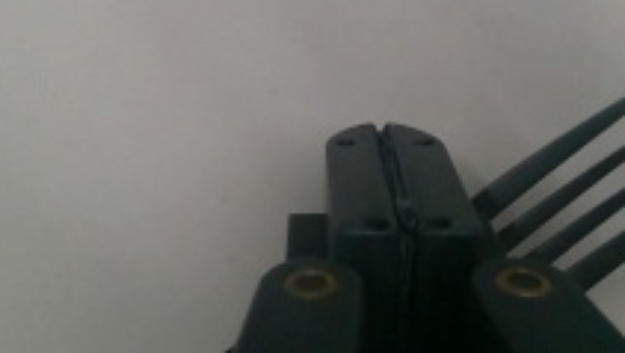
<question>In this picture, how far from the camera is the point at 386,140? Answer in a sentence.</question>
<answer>Looking through the camera, the point at 386,140 is about 0.108 meters away.</answer>
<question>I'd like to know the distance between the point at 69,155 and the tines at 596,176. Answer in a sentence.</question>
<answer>The distance separating the point at 69,155 and the tines at 596,176 is roughly 0.095 meters.</answer>
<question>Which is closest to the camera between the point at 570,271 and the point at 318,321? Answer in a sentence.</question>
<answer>In the comparison between the point at 570,271 and the point at 318,321, the closer to the camera is the point at 318,321.</answer>
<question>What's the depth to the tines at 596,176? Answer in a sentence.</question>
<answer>The camera sees the tines at 596,176 at a depth of 0.116 meters.</answer>
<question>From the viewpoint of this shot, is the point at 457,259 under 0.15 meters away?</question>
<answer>yes</answer>
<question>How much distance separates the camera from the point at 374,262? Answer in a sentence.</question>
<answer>The z-distance from the camera to the point at 374,262 is 0.076 meters.</answer>
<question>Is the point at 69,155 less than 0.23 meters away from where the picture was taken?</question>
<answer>yes</answer>
